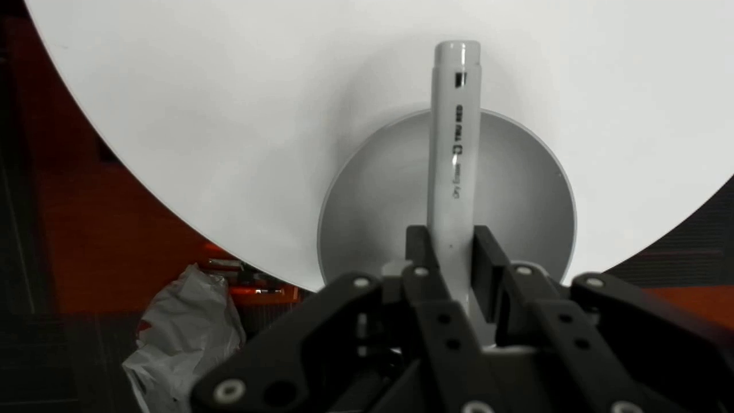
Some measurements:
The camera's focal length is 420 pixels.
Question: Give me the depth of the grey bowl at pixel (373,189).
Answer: 27.8cm

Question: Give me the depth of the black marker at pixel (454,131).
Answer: 15.3cm

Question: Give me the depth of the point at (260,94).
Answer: 29.8cm

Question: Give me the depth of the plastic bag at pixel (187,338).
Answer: 90.9cm

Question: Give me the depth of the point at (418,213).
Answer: 30.7cm

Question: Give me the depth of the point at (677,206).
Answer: 35.8cm

